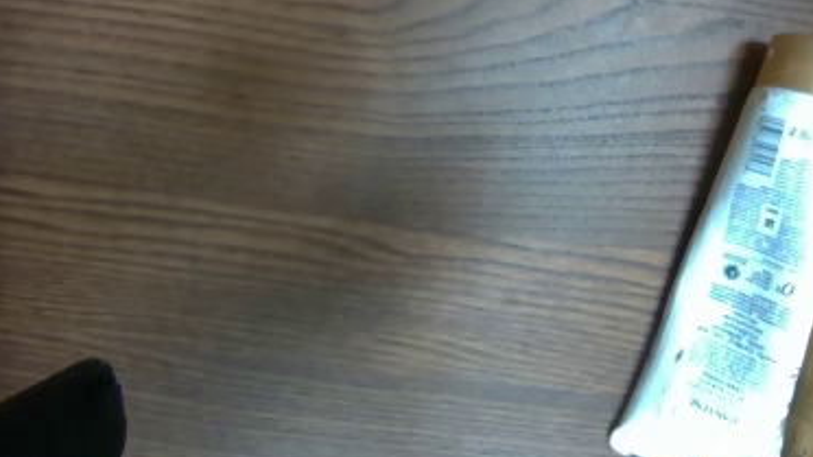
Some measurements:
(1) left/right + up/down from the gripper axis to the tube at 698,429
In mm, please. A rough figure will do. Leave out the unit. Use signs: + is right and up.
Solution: 99, -189
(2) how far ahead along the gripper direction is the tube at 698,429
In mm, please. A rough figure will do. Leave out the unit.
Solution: 168
